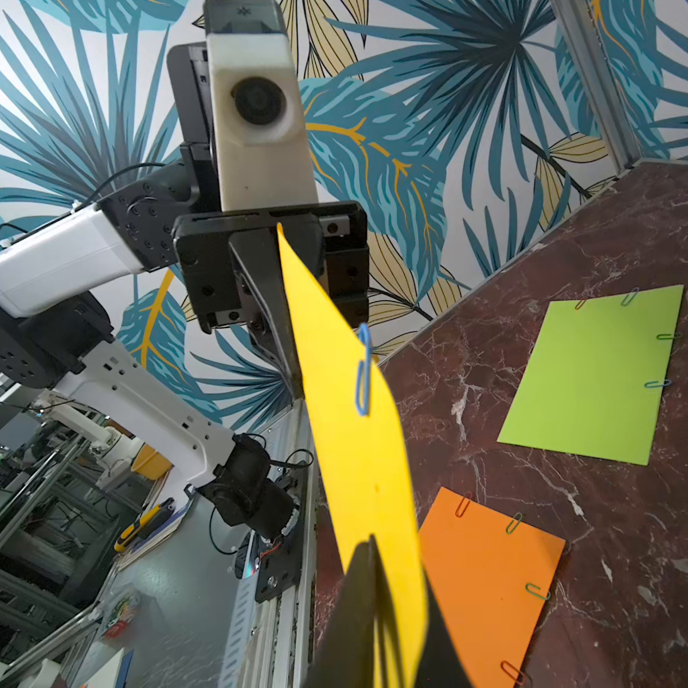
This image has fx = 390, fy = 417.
> Left/right offset of the lime green document @ (583, 407) with respect to the end effector? Roughly is fine. Tell me briefly.
Approximately 207 millimeters right.
> Left/right offset of the orange sheet @ (480, 562) with respect to the end effector? Roughly is fine. Tell me briefly.
Approximately 90 millimeters right.
> Along the approach axis only, how far from the fingertips to the lime green document @ (583, 407)? Roughly is fine. Tell me briefly.
Approximately 267 millimeters.
